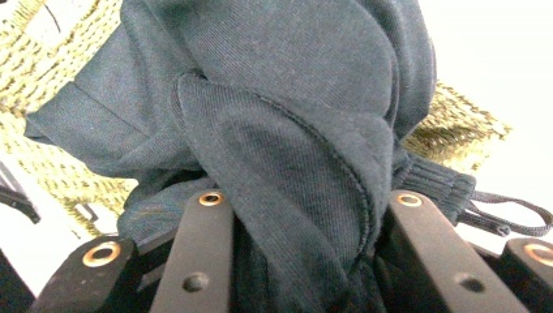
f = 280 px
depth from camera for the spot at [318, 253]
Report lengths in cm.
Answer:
6.5 cm
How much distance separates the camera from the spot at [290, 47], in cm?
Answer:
7.6 cm
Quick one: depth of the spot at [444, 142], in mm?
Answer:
260 mm
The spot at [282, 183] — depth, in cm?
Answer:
6.8 cm
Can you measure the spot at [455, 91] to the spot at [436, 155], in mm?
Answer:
79 mm
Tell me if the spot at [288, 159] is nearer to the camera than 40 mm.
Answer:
No
